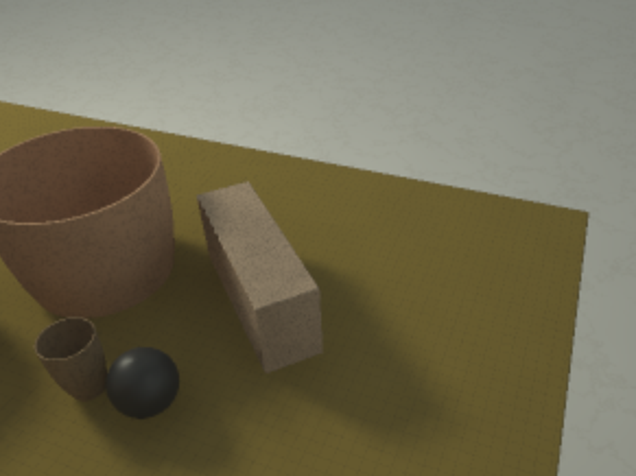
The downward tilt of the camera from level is 38 deg.
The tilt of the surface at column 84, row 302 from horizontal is 79 deg.
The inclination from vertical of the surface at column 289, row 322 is 0 deg.
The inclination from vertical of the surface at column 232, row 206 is 90 deg.
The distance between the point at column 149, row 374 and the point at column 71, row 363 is 6 cm.
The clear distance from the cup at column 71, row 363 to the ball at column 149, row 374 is 1 cm.
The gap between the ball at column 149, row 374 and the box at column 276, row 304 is 7 cm.
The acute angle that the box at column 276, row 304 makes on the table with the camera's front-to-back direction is 22 deg.
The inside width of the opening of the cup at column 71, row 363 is 4 cm.
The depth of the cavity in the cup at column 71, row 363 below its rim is 6 cm.
